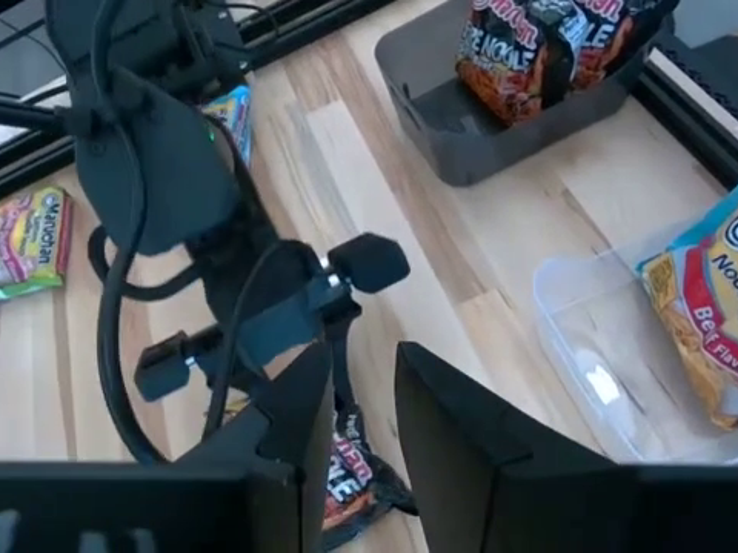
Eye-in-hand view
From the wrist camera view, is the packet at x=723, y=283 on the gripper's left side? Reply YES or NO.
NO
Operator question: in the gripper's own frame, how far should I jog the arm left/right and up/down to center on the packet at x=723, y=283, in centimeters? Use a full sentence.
In the end effector's frame, pointing the fingers straight at the packet at x=723, y=283 calls for a shift of 22.1 cm right and 4.7 cm down.
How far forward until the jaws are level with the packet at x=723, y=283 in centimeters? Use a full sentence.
Depth-wise, along the approach, the packet at x=723, y=283 lies in front of the fingers by 16.9 cm.
